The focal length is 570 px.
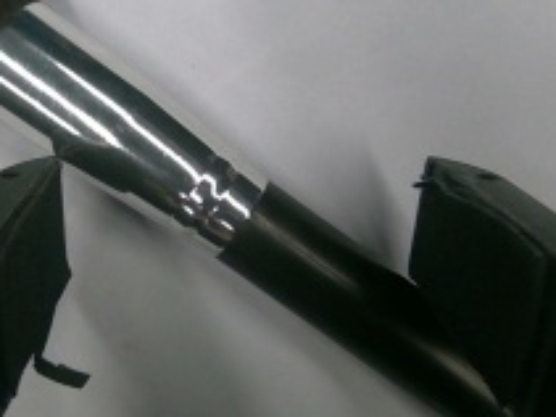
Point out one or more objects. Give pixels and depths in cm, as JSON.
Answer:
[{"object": "brush", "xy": [164, 178], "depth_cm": 9.7}]

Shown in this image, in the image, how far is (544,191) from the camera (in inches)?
4.80

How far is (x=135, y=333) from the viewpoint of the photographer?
0.365 ft

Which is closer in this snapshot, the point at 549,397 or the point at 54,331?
the point at 549,397

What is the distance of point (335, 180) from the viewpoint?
0.115 meters

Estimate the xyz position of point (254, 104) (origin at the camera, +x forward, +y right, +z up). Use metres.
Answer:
(0.112, -0.005, 0.020)

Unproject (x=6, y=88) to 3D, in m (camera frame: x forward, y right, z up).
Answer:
(0.094, -0.048, 0.021)

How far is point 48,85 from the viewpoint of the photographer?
9.4 centimetres

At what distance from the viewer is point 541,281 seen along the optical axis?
70 mm

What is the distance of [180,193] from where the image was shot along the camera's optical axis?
3.86 inches

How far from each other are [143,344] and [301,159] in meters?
0.048

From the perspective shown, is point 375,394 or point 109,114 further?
point 375,394

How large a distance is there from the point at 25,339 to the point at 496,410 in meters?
0.072

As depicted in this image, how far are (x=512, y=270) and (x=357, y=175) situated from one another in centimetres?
4.6

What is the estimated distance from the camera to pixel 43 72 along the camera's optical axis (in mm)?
94

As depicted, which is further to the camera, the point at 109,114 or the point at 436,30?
the point at 436,30

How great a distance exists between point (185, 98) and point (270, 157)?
2.0 centimetres

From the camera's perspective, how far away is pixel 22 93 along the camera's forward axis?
9.4 centimetres
